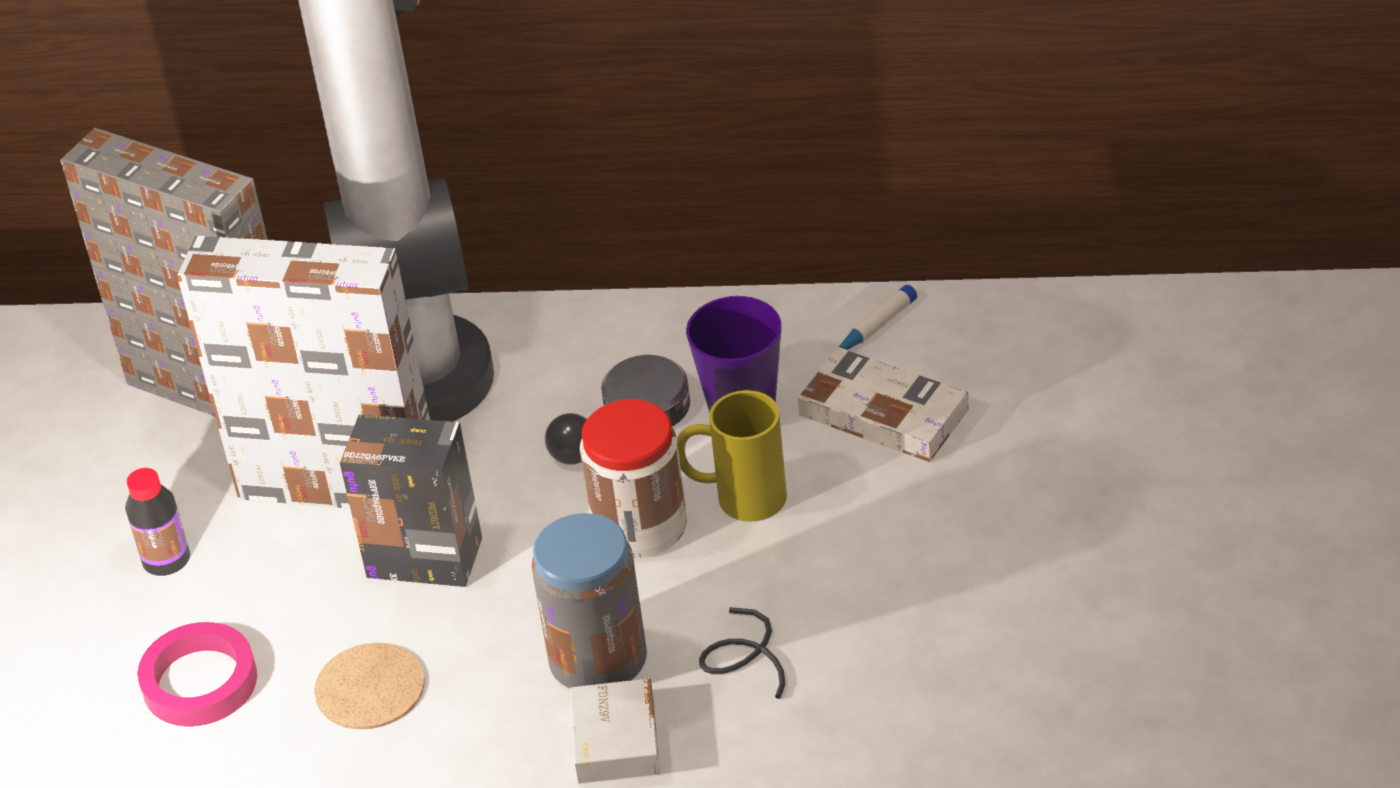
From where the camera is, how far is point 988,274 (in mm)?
3449

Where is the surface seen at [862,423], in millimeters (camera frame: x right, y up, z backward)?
(156, -28, -2946)

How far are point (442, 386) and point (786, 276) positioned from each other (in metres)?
0.587

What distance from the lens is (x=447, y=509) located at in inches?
109.93

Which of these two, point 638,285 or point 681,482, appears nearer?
point 681,482

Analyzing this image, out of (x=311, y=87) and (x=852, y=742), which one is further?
(x=311, y=87)

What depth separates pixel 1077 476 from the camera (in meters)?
2.901

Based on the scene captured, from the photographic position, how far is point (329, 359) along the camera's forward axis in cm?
281.1

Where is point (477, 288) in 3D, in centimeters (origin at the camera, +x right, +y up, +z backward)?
(-25.4, 12.0, -350.6)

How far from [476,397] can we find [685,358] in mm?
213

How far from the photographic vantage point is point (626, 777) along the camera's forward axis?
2.682 metres

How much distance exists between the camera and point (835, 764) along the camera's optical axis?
2675 mm

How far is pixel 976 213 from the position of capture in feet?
11.115

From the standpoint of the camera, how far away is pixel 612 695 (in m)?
2.717

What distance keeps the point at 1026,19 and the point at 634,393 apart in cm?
60.1

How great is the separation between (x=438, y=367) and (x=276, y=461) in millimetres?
193

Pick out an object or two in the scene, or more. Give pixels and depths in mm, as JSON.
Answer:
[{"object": "can", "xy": [649, 384], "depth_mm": 2991}, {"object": "bottle", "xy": [155, 524], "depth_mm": 2861}]

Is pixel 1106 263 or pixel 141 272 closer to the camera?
pixel 141 272
